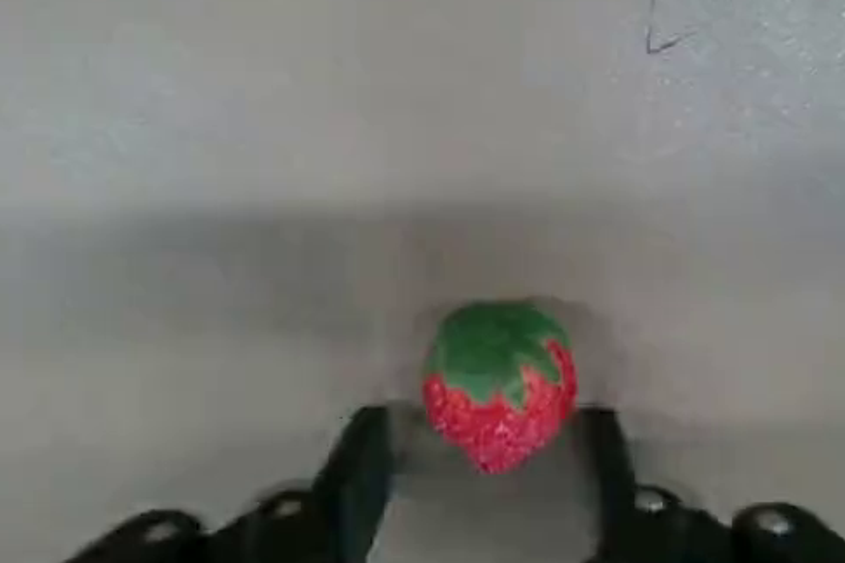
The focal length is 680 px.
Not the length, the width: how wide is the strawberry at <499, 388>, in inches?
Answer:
Close to 1.3 in.
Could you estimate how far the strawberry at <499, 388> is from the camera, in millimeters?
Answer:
It's 132 mm away.
